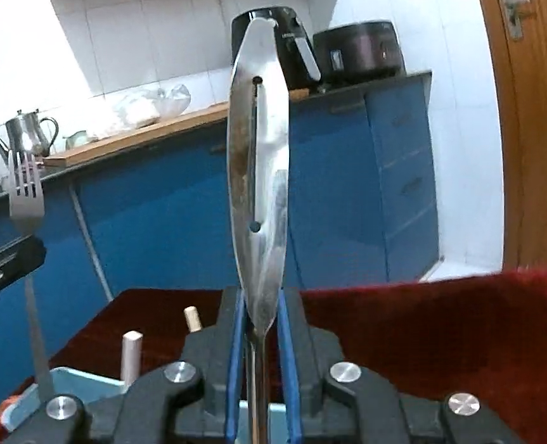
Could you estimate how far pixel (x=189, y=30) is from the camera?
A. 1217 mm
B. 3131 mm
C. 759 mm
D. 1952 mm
A.
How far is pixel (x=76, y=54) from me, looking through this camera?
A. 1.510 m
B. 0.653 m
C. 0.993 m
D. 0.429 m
C.
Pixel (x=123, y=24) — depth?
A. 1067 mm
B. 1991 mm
A.
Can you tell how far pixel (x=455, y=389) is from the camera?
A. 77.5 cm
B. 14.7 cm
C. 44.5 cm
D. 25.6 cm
D.
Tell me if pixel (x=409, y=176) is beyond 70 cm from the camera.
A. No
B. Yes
B.
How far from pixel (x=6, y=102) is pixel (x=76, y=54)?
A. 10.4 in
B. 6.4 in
A.
